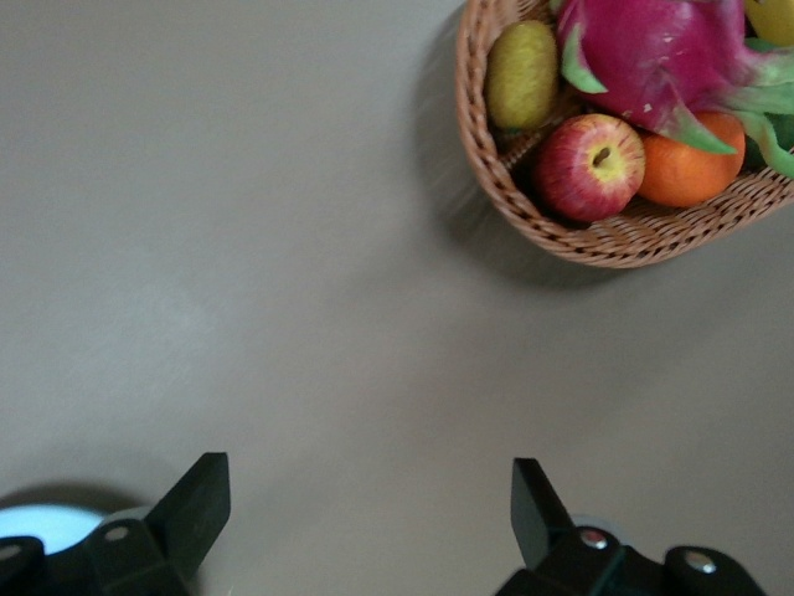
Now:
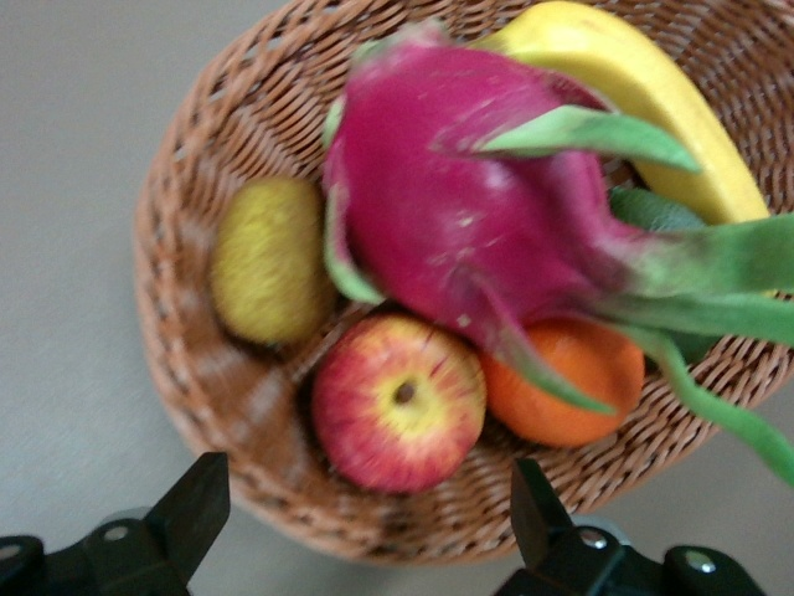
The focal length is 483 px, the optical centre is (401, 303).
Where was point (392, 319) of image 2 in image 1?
[595, 114]
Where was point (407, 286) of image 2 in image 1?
[620, 83]
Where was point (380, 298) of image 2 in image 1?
[605, 90]
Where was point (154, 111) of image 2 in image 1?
out of view
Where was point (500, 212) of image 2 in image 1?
[688, 34]
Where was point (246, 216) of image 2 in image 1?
[519, 44]
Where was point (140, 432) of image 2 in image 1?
[410, 195]
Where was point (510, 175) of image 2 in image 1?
[697, 11]
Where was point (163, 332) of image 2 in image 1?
[471, 110]
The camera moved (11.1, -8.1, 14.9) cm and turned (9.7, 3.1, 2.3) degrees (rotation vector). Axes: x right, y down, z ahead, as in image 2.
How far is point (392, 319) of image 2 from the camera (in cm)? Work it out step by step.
Match in image 1: (595, 114)
Lens distortion: small
With the camera's turn undone = (595, 114) rotated by (-9.7, -3.1, -2.3) degrees = (551, 199)
Parallax in x = 551 − 392 = 159 px
Pixels from centre = 551 − 401 = 150 px
Depth = (focal length × move right − pixels from centre × move ahead) ÷ parallax = (483 × 11.1 − 150 × 14.9) ÷ 159 = (5361.3 − 2235) ÷ 159 = 3126.3 ÷ 159 = 19.7 cm
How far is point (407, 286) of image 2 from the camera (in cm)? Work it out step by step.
Match in image 1: (620, 83)
Lens distortion: small
With the camera's turn undone = (620, 83) rotated by (-9.7, -3.1, -2.3) degrees = (571, 172)
Parallax in x = 571 − 407 = 164 px
Pixels from centre = 571 − 401 = 170 px
Depth = (focal length × move right − pixels from centre × move ahead) ÷ parallax = (483 × 11.1 − 170 × 14.9) ÷ 164 = (5361.3 − 2533) ÷ 164 = 2828.3 ÷ 164 = 17.2 cm
